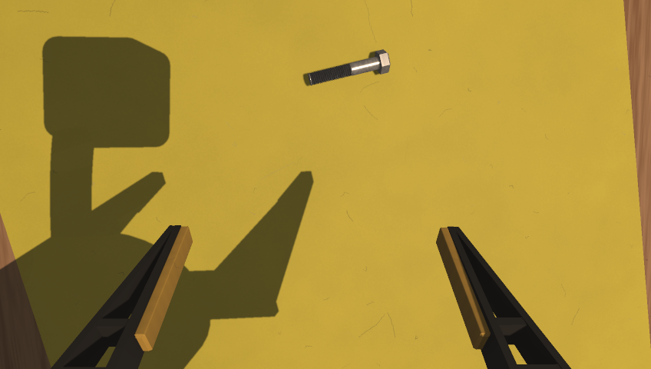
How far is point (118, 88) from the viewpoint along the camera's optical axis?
6.38 inches

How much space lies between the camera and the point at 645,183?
198 mm

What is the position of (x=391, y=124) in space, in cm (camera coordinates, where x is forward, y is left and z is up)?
(17.8, -3.2, 2.9)

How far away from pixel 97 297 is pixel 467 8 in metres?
0.224

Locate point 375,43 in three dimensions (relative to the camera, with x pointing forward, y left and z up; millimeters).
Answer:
(173, -24, 67)

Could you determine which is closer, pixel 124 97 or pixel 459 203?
pixel 124 97

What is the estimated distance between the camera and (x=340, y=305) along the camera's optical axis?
0.186 metres

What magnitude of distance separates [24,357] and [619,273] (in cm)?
31.0

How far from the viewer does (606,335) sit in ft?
0.676

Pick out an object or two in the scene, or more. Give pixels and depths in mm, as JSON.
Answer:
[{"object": "bolt", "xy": [353, 68], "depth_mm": 165}]

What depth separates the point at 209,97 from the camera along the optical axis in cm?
16.7

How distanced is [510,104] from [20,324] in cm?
25.9

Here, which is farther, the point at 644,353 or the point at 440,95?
the point at 644,353

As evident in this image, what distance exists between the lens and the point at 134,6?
0.159 metres

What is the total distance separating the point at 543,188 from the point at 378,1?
0.128 meters

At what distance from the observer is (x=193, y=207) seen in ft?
0.564

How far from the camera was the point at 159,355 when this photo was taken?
178 mm

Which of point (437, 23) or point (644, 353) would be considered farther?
point (644, 353)
